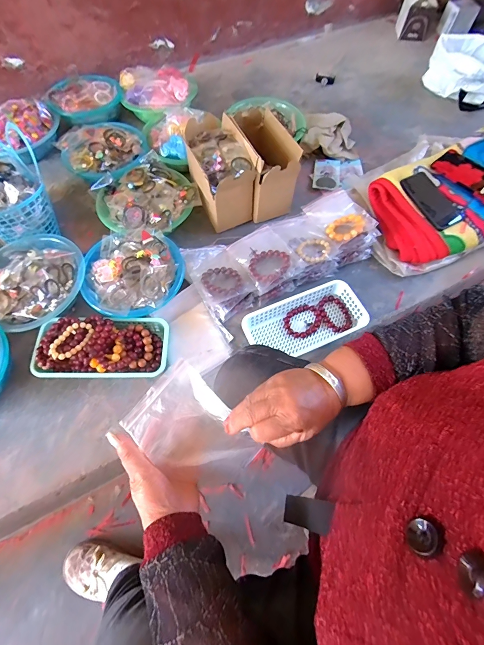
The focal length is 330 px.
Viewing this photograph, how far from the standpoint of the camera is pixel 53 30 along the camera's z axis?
3.272 feet

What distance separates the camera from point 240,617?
0.281 meters

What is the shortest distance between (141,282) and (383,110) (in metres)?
0.986

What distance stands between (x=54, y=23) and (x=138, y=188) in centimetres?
67.3

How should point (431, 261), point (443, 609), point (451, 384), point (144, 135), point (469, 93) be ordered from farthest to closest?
point (469, 93)
point (144, 135)
point (431, 261)
point (451, 384)
point (443, 609)

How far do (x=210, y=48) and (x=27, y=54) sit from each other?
2.050 feet

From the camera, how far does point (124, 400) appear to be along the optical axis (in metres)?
0.671

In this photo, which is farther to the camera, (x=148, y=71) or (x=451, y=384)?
(x=148, y=71)

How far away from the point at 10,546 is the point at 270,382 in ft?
2.529

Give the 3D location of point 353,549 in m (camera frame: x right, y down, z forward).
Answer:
(0.088, 0.179, 0.256)

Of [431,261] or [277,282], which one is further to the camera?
[431,261]

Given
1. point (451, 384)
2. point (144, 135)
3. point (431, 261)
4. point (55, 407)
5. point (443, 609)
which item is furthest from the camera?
point (144, 135)

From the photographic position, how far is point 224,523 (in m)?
0.729

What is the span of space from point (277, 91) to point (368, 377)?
118.9 cm

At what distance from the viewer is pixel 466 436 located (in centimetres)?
22.8

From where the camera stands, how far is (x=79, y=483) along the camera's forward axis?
62.5cm

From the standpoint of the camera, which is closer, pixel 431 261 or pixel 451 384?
pixel 451 384

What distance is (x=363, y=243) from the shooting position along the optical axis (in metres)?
0.787

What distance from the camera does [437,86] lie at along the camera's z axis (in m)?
1.128

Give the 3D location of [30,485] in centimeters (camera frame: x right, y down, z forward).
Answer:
(-38.9, 30.0, 59.7)

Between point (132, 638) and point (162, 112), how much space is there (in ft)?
3.774

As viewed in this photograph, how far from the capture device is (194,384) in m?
0.433

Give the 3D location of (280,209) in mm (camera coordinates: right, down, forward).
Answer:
(105, -304, 878)
